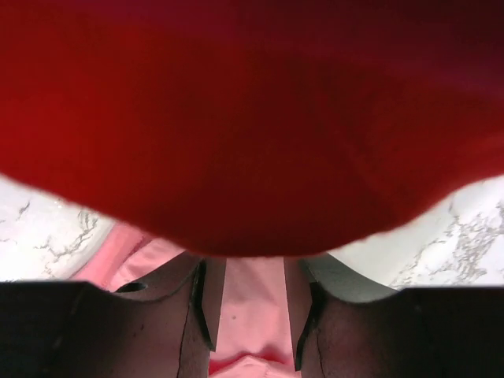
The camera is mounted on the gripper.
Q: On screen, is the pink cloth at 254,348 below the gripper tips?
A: yes
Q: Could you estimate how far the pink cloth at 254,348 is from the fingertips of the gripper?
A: around 98 millimetres
